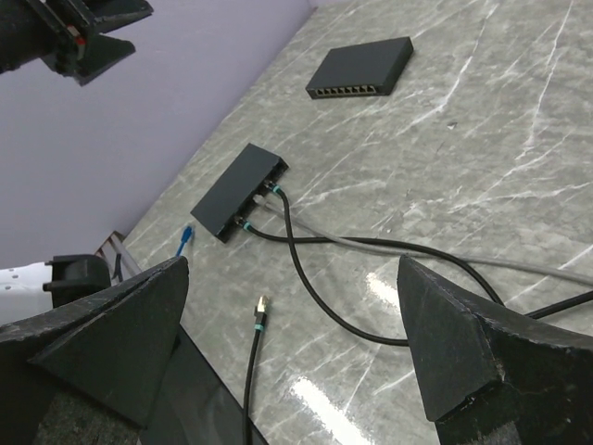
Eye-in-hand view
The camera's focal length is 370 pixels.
The estimated depth of the plug located at column 261, row 303 from the camera is 449mm.
With the spot at pixel column 386, row 412 set to zero depth, the spot at pixel column 139, row 52 sits at 379mm.
The range from the camera to the spot at pixel column 112, row 208 is 764mm.
Along the camera's viewing axis, the spot at pixel column 131, row 62 is 696mm out.
The camera sees the spot at pixel column 249, row 183 at a depth of 573mm.
The spot at pixel column 338, row 69 has a depth from the camera of 614mm.
Relative to the camera, the spot at pixel column 509, row 81 sits at a depth of 444mm.
